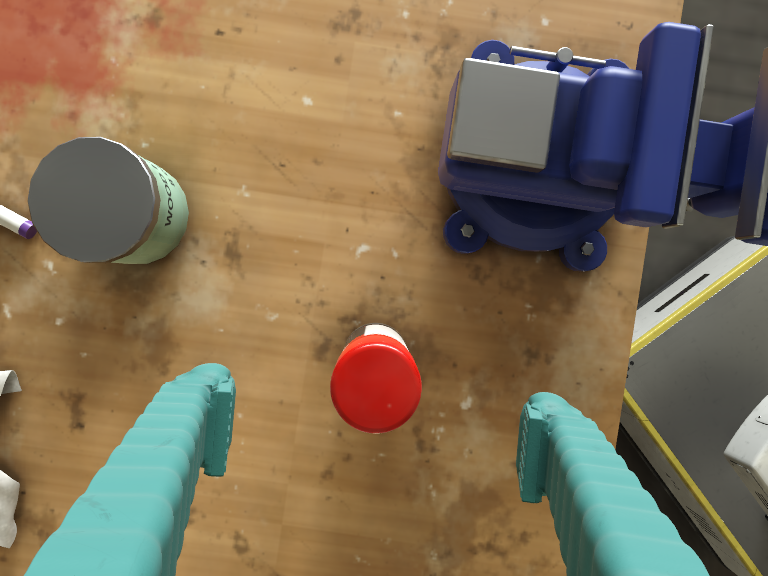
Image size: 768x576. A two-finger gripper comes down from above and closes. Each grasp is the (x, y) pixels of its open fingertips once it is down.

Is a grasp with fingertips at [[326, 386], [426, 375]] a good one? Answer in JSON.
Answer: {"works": true}

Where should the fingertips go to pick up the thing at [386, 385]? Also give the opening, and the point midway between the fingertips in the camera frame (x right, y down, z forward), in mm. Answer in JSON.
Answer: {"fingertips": [[319, 382], [432, 380]], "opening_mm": 84, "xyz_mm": [-6, 69, 440]}

